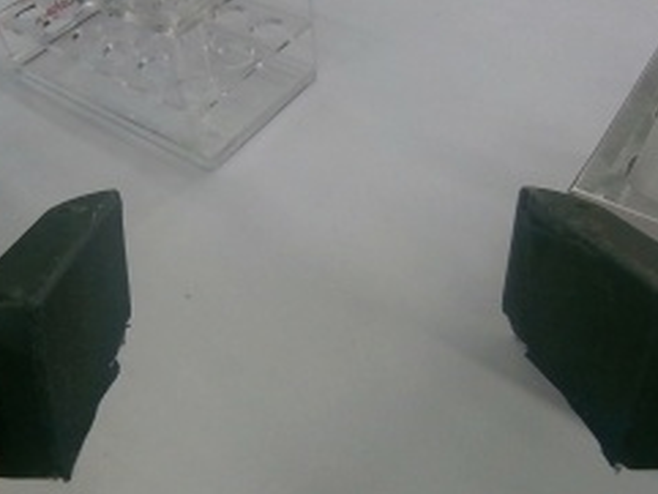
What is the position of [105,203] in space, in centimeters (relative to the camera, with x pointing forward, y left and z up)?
(9.1, 3.6, 0.7)

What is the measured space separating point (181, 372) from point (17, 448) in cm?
13.5

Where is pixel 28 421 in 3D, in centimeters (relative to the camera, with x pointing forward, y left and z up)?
(6.8, 3.6, -2.1)

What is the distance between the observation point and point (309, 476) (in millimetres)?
180

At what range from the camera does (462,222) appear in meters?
0.239

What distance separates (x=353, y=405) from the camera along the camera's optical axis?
194mm

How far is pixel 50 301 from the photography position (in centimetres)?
6.9

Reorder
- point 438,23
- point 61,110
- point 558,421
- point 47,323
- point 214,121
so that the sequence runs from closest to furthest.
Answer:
1. point 47,323
2. point 558,421
3. point 214,121
4. point 61,110
5. point 438,23

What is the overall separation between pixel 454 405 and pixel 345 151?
12.3 centimetres

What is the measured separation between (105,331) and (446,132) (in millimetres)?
214

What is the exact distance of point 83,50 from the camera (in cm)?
27.1

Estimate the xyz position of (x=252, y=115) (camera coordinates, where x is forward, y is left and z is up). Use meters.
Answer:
(0.276, 0.036, 0.062)

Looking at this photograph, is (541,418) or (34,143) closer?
(541,418)

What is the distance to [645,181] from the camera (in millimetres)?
144

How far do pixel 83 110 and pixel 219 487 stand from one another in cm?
20.6

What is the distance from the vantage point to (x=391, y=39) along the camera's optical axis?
1.042 ft

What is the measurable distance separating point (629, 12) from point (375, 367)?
247mm

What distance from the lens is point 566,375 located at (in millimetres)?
89

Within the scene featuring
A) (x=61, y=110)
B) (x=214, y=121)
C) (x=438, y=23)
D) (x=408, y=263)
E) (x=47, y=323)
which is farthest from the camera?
(x=438, y=23)

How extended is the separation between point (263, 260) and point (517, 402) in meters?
0.102

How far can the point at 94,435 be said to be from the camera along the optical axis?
188mm

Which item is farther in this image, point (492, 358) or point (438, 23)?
point (438, 23)

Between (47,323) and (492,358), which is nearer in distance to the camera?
(47,323)
